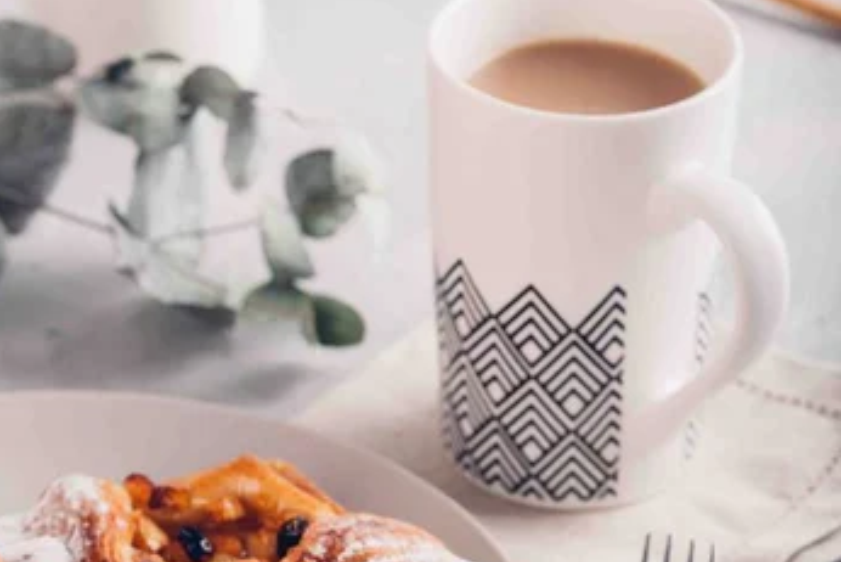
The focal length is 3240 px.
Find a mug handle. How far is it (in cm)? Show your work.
Position in the image: (752, 285)
Endpoints: (664, 441), (737, 181)
Size in pixels = √((737 - 664)² + (441 - 181)²) = 270 px
Real size ≈ 7.0 cm
Distance = focal length · real size / size in pixels = 3240 · 7.0 / 270 = 84.0 cm
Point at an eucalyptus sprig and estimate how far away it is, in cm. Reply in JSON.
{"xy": [156, 193], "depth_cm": 97.0}
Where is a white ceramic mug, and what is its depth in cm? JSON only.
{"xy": [586, 244], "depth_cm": 84.5}
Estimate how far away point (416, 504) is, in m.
0.843
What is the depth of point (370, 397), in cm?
93.5
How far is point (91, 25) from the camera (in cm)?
104.9
